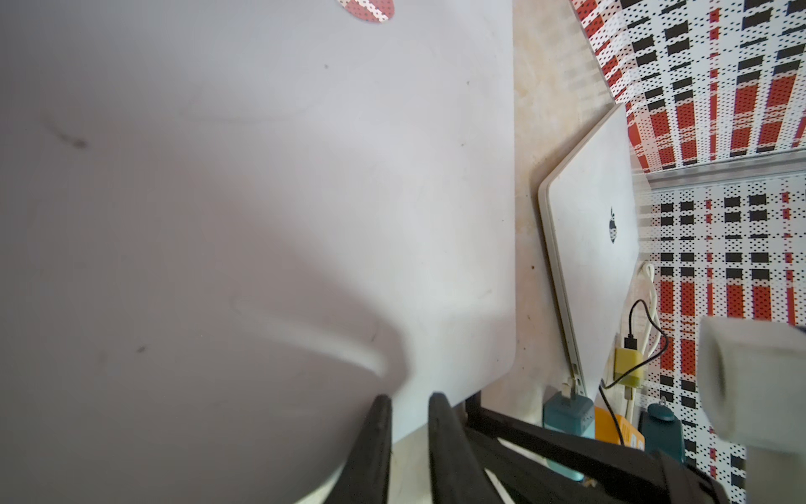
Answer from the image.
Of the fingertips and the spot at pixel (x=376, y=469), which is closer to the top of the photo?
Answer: The fingertips
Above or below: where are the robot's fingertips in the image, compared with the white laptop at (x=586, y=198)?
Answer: Below
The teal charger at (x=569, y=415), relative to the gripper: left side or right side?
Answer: Right
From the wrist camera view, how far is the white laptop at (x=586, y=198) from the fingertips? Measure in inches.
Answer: 9.7 inches
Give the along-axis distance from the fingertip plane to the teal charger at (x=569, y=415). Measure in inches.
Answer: 2.9 inches
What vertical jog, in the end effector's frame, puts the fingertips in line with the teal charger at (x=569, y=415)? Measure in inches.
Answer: 4.3 inches down
